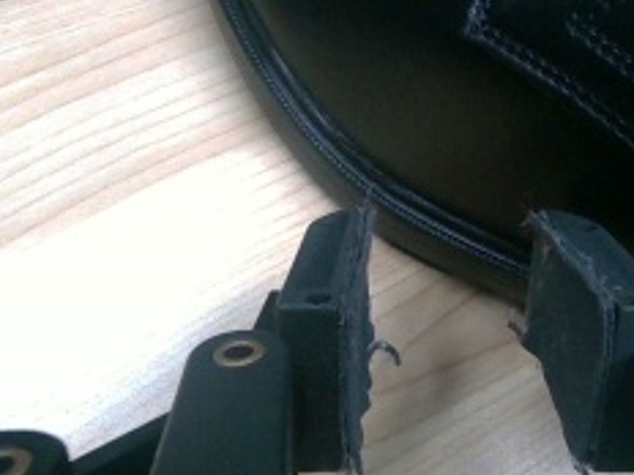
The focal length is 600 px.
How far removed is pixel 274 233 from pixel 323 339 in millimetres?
80

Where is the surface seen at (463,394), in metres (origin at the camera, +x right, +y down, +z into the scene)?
(0.033, 0.035, 0.130)

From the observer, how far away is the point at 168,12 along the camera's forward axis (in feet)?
0.612

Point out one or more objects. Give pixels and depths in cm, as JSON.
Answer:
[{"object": "wooden table", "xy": [23, 146], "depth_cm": 16.4}]

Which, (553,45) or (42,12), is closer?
(553,45)

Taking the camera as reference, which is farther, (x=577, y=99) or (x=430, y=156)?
(x=430, y=156)

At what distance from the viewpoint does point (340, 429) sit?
0.245 ft

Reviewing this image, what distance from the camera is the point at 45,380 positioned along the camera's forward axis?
5.31 inches

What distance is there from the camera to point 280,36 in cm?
12.9

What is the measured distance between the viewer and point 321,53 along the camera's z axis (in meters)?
0.118

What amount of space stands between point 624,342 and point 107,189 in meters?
0.128

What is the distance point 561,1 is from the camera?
0.079 metres

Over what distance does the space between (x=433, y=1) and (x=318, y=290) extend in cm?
6.2

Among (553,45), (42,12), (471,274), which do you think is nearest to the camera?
(553,45)

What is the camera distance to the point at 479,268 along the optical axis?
11.9cm

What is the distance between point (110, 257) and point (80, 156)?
31 millimetres

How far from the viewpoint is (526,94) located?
8.8 centimetres

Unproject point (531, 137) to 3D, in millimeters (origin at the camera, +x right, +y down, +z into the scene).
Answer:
(35, -16, 92)
